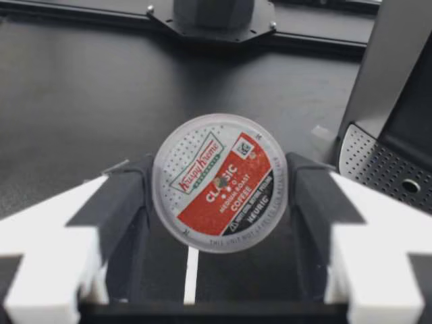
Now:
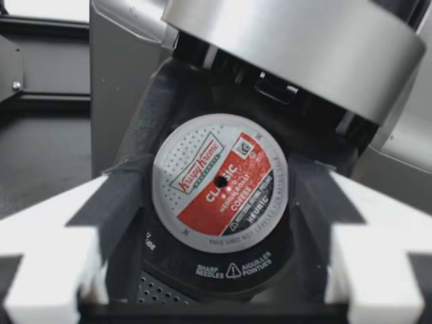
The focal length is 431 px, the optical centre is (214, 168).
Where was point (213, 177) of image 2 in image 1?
moved
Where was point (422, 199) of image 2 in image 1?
out of view
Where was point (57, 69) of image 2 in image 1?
[296, 22]
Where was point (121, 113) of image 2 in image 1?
out of view
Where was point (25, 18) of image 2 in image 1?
out of view
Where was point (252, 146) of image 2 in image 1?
moved
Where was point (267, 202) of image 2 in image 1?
moved
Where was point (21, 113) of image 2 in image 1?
[272, 48]
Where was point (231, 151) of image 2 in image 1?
moved
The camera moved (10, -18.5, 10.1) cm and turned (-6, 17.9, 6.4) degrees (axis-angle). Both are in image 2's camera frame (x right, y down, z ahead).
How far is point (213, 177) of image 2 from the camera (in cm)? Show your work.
Match in image 1: it moved, so can't triangulate
Depth by eye ≈ 12.2 cm
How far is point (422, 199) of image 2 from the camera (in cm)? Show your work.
Match in image 1: out of view, so can't triangulate
Depth by eye ≈ 24.0 cm
